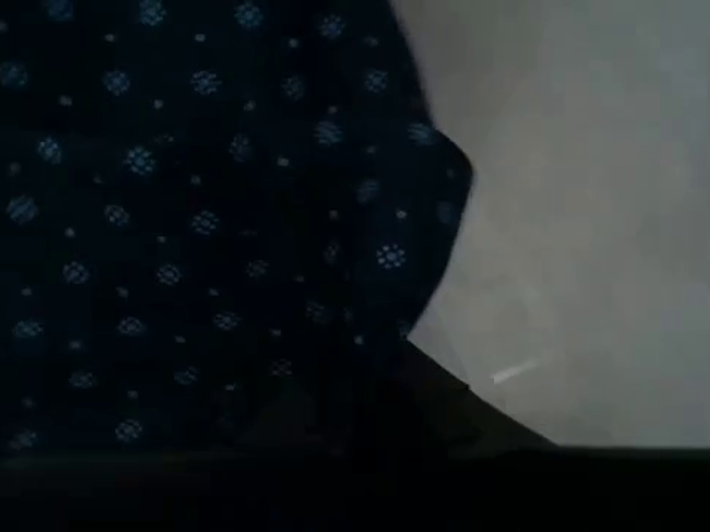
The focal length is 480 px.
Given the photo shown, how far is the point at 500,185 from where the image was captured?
0.404 feet

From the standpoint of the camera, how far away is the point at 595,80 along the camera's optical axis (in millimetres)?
132

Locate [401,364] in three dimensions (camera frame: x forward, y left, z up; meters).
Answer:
(0.087, -0.008, -0.018)

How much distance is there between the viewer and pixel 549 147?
4.97 inches

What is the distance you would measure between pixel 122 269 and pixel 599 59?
139 mm

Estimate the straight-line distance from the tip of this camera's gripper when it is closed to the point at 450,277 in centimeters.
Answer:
2.6

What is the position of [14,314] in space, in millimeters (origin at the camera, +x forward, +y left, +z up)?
(117, 87, -12)

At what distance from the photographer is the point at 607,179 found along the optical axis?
0.125m

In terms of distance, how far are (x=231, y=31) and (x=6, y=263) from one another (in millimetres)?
83

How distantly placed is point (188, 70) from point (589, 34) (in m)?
0.110

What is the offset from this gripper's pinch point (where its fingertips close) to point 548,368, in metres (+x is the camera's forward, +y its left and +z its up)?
(0.002, -0.039, -0.003)

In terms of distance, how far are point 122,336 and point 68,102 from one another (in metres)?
0.063

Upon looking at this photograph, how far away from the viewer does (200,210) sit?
0.123 m

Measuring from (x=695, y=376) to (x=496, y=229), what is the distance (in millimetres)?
56

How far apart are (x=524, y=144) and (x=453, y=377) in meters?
0.073

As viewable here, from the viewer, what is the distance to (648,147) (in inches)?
5.02

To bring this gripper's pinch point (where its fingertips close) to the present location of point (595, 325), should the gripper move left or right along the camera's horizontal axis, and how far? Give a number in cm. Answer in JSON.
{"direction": "right", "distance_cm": 5.2}

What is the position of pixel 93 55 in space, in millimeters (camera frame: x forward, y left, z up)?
(122, 69, 55)

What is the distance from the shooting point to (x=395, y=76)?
0.121 meters

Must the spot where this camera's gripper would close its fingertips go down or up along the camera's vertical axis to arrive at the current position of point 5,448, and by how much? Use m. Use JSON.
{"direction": "down", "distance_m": 0.026}

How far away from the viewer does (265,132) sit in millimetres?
122

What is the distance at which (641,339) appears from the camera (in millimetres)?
114
